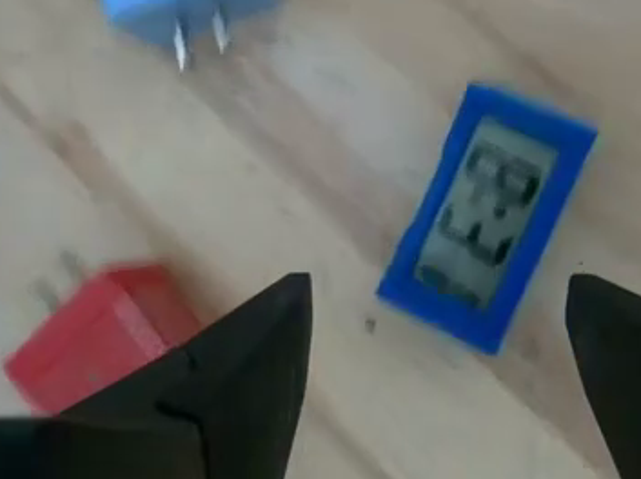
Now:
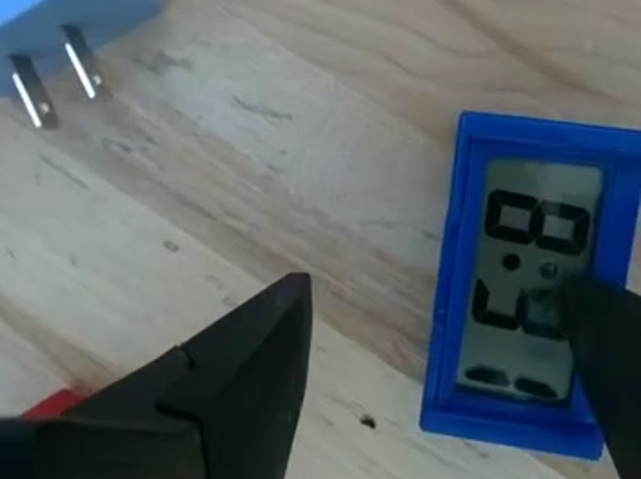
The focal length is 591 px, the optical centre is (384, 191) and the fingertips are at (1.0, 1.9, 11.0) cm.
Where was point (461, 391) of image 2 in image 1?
[412, 281]
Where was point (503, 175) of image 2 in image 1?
[486, 137]
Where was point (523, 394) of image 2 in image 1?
[456, 294]
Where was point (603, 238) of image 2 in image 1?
[545, 199]
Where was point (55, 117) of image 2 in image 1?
[194, 63]
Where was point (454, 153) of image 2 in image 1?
[455, 114]
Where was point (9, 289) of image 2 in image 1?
[131, 182]
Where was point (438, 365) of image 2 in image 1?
[400, 260]
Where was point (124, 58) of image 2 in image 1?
[247, 32]
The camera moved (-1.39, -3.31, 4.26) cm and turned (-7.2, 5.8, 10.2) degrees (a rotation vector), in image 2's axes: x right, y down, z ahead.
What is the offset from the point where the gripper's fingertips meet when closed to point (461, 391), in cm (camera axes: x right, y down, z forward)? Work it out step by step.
In image 1: (412, 281)
Lens distortion: small
Without the rotation = (412, 281) rotated by (7.2, -5.8, -10.2) degrees = (361, 205)
Shift in y = 205 − 391 = -186 px
Pixels from centre = 205 − 191 = 14 px
Depth = (focal length × move down − pixels from centre × move ahead) ÷ shift = (591 × (-3.31) − 14 × 4.26) ÷ (-186) = (-1956.21 − 59.64) ÷ (-186) = -2015.85 ÷ (-186) = 10.8 cm
Right of the camera = (x − centre x) × depth ÷ focal length = (461 − 384) × 10.8 ÷ 591 = 1.4 cm
Down from the camera = (y − centre y) × depth ÷ focal length = (391 − 191) × 10.8 ÷ 591 = 3.7 cm
Offset = (right, down, depth) − fingertips = (1.4, 3.7, 10.8) − (1.0, 1.9, 11.0) = (0.4, 1.8, -0.2) cm
Is that point where the fingertips would close? maybe
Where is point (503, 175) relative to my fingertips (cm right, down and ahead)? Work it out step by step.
In image 1: (486, 137)
Lens distortion: small
Without the rotation = (486, 137) rotated by (7.2, -5.8, -10.2) degrees = (409, 50)
Shift in y = 50 − 175 = -125 px
Pixels from centre = 50 − 191 = -141 px
Depth = (focal length × move down − pixels from centre × move ahead) ÷ shift = (591 × (-3.31) − (-141) × 4.26) ÷ (-125) = (-1956.21 − (-600.66)) ÷ (-125) = -1355.55 ÷ (-125) = 10.8 cm
Right of the camera = (x − centre x) × depth ÷ focal length = (503 − 384) × 10.8 ÷ 591 = 2.2 cm
Down from the camera = (y − centre y) × depth ÷ focal length = (175 − 191) × 10.8 ÷ 591 = -0.3 cm
Offset = (right, down, depth) − fingertips = (2.2, -0.3, 10.8) − (1.0, 1.9, 11.0) = (1.2, -2.2, -0.2) cm
Is that point where the fingertips would close? no
